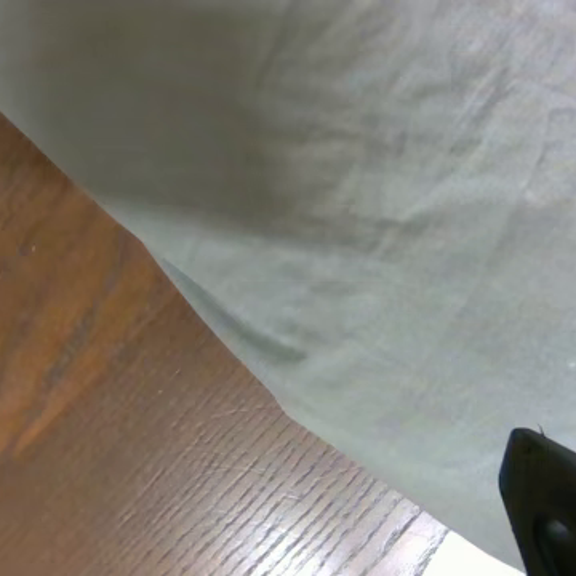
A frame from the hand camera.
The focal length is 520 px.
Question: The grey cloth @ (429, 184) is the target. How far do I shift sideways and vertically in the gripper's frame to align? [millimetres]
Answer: 66 mm to the right and 27 mm up

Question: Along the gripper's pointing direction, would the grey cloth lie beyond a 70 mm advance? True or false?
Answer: true

